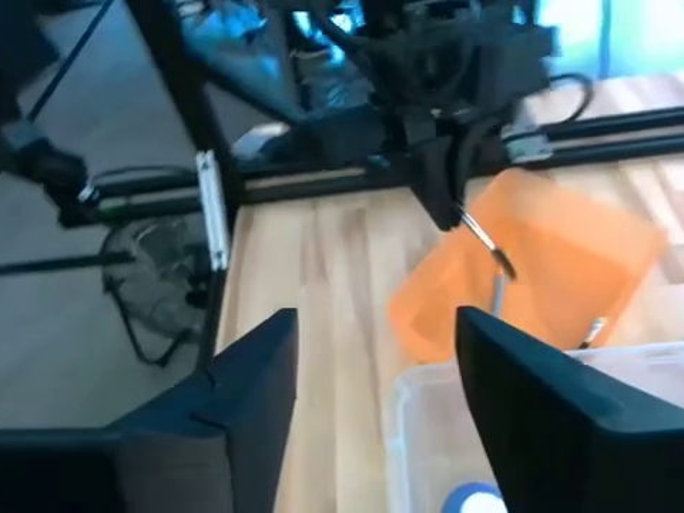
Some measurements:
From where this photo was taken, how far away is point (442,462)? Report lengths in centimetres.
43.4 cm
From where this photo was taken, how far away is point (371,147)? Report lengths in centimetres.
26.7 cm
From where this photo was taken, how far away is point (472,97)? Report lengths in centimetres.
26.0 cm
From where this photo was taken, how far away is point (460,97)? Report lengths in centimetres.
26.8 cm
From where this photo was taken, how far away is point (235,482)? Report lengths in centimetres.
6.1 cm
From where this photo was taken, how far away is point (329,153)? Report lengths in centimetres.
25.4 cm
